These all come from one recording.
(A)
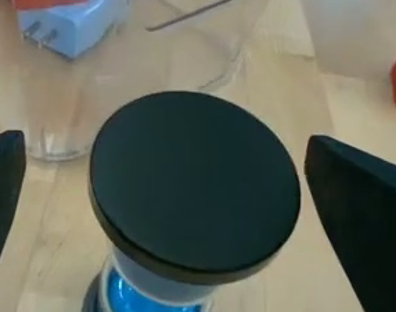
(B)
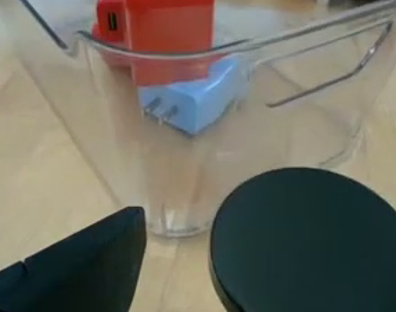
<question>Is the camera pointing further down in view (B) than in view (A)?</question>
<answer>no</answer>
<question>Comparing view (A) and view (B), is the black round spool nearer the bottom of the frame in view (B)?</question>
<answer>yes</answer>
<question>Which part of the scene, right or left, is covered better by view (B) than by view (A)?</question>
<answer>left</answer>
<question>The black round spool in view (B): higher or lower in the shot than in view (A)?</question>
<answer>lower</answer>
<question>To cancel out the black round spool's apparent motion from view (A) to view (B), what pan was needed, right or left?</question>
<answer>right</answer>
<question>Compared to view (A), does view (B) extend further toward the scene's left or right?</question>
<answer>left</answer>
